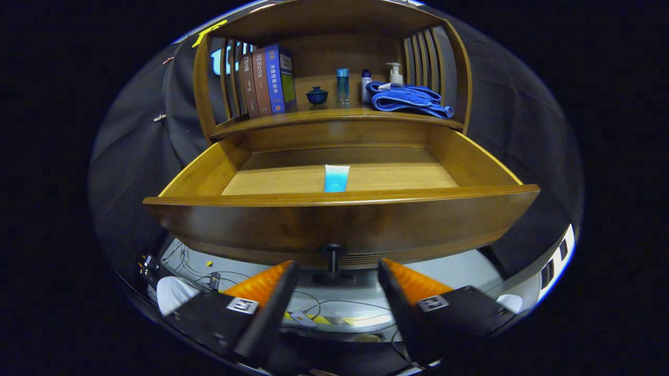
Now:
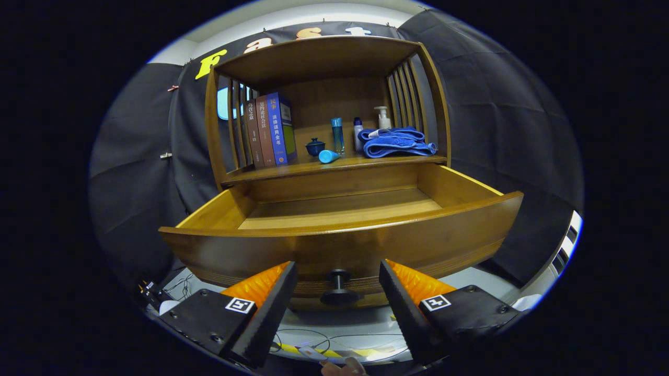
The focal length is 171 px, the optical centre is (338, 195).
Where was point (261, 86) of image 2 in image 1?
[259, 42]
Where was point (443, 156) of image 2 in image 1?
[460, 123]
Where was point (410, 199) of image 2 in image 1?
[417, 159]
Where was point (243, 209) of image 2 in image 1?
[234, 162]
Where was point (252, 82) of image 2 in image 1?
[250, 39]
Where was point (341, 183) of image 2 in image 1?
[343, 135]
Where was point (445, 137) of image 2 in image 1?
[465, 104]
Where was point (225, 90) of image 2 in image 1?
[219, 49]
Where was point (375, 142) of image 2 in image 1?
[385, 95]
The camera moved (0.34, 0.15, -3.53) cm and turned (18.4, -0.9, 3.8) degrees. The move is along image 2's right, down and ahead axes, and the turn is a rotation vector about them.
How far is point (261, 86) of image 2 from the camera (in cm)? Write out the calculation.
Match in image 1: (259, 42)
Lens distortion: too large to triangulate
Depth ≈ 50.1 cm
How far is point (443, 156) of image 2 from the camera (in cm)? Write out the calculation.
Match in image 1: (460, 123)
Lens distortion: too large to triangulate
Depth ≈ 33.7 cm
